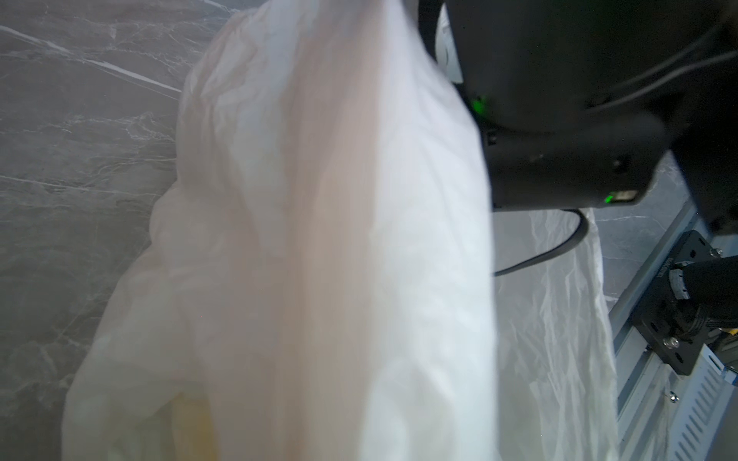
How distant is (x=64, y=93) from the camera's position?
0.748 ft

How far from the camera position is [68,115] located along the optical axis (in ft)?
0.729

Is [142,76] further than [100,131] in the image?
Yes

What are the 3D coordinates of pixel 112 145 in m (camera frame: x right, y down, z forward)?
(-0.214, -0.064, 0.222)

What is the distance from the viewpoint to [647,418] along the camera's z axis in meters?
0.256

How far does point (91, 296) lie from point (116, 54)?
0.221 meters

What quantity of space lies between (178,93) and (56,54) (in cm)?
10.7

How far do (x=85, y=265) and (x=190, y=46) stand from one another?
0.226 metres

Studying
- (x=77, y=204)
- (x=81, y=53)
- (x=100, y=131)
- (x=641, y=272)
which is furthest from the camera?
(x=641, y=272)

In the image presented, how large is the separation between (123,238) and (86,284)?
0.036 meters

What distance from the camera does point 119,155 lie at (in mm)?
221

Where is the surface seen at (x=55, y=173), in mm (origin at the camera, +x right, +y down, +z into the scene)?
(-242, -39, 204)

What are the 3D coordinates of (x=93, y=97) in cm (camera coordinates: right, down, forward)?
(-24.2, -10.9, 23.3)

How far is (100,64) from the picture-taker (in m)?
0.246

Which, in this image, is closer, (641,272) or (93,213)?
(93,213)

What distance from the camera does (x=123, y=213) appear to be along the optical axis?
206 mm

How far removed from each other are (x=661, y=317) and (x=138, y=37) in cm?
63.3

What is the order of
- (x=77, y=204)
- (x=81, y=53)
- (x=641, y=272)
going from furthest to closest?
(x=641, y=272) → (x=81, y=53) → (x=77, y=204)

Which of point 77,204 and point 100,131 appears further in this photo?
point 100,131

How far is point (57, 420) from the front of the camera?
0.157 m

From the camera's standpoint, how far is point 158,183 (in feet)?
0.722

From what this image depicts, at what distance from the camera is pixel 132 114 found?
23.6 centimetres

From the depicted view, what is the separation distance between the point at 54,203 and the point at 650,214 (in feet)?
2.178
